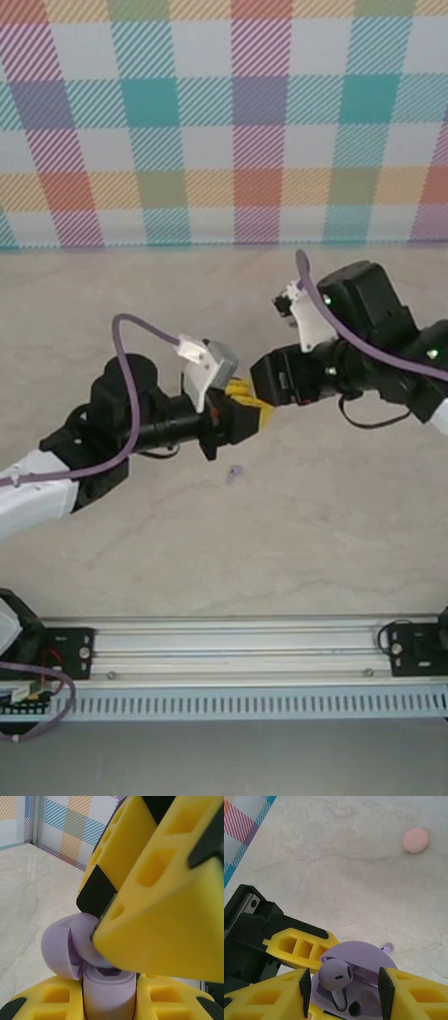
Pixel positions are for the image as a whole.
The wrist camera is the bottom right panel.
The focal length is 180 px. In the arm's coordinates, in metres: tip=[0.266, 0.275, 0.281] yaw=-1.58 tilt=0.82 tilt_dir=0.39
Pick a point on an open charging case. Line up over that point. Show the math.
Open charging case: pixel (374, 957)
Spot straight below the gripper: (344, 977)
Error right in the picture: about 0.014 m
Error up in the picture: about 0.010 m
Picture right, in the arm's axes = (cos(yaw), sin(yaw)) = (cos(-1.58), sin(-1.58)) = (-0.009, -1.000)
Picture up, in the arm's axes = (-sin(yaw), cos(yaw)) = (1.000, -0.009)
Move = error right * picture right + error up * picture up = 0.014 * (-0.009, -1.000) + 0.010 * (1.000, -0.009) = (0.010, -0.014) m
New position = tip + move = (0.266, 0.275) + (0.010, -0.014) = (0.276, 0.261) m
Distance to move = sqrt(0.010^2 + (-0.014)^2) = 0.017 m
Lined up already (within 0.02 m)? 0.017 < 0.02, so yes
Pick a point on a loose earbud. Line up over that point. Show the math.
Loose earbud: pixel (387, 947)
Spot straight below the gripper: (344, 977)
Error right in the picture: about -0.023 m (measured parallel to the ground, though from here the point appears right of the landing spot)
Error up in the picture: about 0.034 m
Picture right, in the arm's axes = (cos(yaw), sin(yaw)) = (cos(-1.58), sin(-1.58)) = (-0.009, -1.000)
Picture up, in the arm's axes = (-sin(yaw), cos(yaw)) = (1.000, -0.009)
Move = error right * picture right + error up * picture up = -0.023 * (-0.009, -1.000) + 0.034 * (1.000, -0.009) = (0.034, 0.023) m
New position = tip + move = (0.266, 0.275) + (0.034, 0.023) = (0.300, 0.298) m
Distance to move = sqrt(0.034^2 + 0.023^2) = 0.041 m
Lined up already (within 0.02 m)? 0.041 >= 0.02, so no
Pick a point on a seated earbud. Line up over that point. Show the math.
Seated earbud: pixel (335, 975)
Spot straight below the gripper: (344, 977)
Error right in the picture: about -0.003 m
Error up in the picture: about 0.001 m
Picture right, in the arm's axes = (cos(yaw), sin(yaw)) = (cos(-1.58), sin(-1.58)) = (-0.009, -1.000)
Picture up, in the arm's axes = (-sin(yaw), cos(yaw)) = (1.000, -0.009)
Move = error right * picture right + error up * picture up = -0.003 * (-0.009, -1.000) + 0.001 * (1.000, -0.009) = (0.001, 0.003) m
New position = tip + move = (0.266, 0.275) + (0.001, 0.003) = (0.267, 0.278) m
Distance to move = sqrt(0.001^2 + 0.003^2) = 0.003 m
Lined up already (within 0.02 m)? 0.003 < 0.02, so yes
